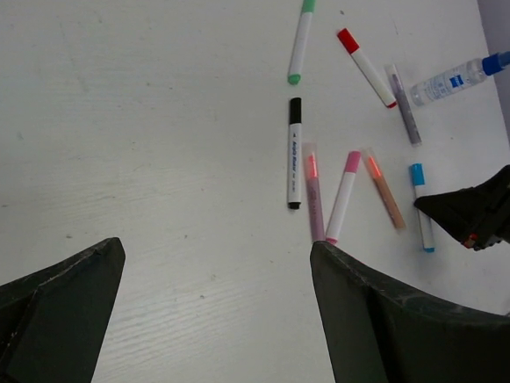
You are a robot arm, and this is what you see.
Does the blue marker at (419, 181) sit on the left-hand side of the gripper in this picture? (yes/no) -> no
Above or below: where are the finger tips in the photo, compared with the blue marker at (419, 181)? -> The finger tips appear below the blue marker at (419, 181) in the photo.
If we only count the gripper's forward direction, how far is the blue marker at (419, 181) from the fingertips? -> In the pointing direction, the distance still to close between the jaws and the blue marker at (419, 181) is 24.2 cm.
